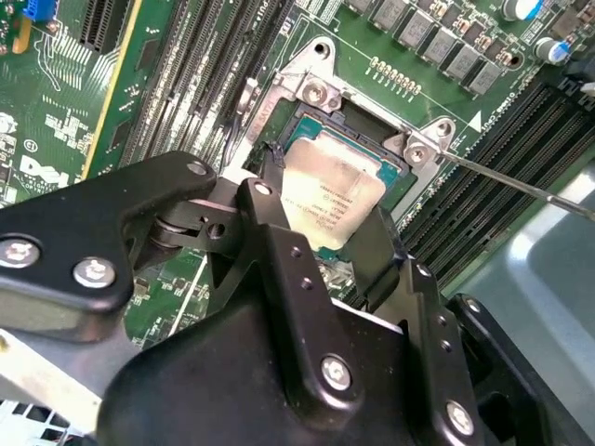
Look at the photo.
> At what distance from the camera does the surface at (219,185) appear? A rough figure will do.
Around 117 millimetres
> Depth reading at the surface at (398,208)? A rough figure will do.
Around 162 millimetres
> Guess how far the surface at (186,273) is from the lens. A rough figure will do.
Around 183 millimetres
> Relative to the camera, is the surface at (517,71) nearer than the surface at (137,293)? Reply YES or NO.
YES
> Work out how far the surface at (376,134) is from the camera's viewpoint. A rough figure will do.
Around 144 millimetres
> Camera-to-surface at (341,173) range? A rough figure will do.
Around 144 millimetres
